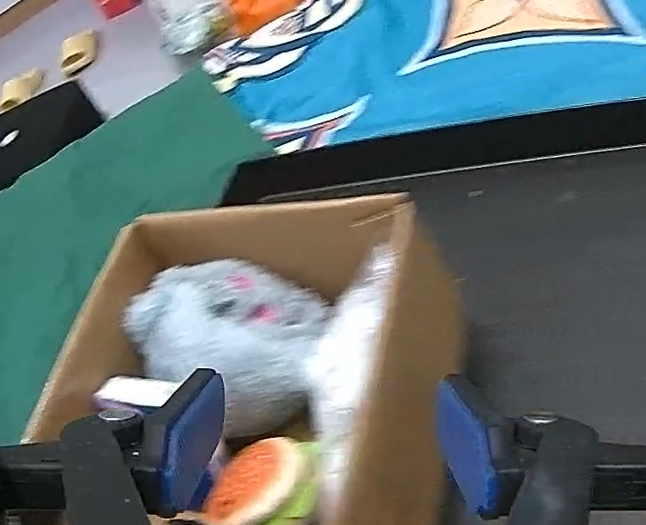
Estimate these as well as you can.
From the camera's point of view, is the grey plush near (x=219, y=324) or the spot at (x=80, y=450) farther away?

The grey plush near (x=219, y=324) is the more distant one.

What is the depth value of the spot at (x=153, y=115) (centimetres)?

58.8 cm or so.

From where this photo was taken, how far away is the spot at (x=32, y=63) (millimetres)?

Roughly 1998 mm from the viewpoint.

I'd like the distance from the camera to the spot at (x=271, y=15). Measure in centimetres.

Maybe 128.8 cm.

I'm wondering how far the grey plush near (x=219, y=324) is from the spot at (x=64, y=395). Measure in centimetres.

It comes to 7.6 cm.

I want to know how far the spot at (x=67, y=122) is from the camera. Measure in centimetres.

115.6 cm from the camera.

